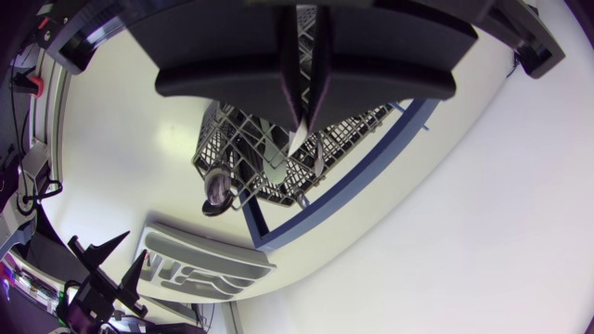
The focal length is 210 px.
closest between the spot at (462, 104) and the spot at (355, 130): the spot at (355, 130)
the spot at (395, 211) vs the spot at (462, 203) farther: the spot at (395, 211)
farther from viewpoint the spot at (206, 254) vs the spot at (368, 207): the spot at (368, 207)
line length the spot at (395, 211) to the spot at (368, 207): 0.155 metres
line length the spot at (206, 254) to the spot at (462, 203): 0.750 metres
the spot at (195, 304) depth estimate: 1.102 metres
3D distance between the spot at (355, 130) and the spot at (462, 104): 0.458 metres
